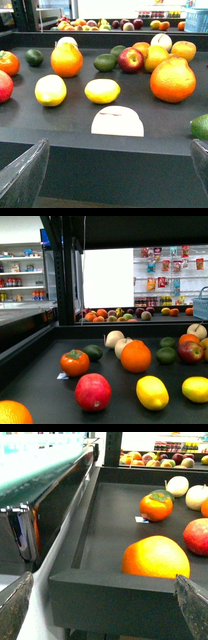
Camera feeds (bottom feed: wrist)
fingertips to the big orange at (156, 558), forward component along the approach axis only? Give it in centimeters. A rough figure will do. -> 10
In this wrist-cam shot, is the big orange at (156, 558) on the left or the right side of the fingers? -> right
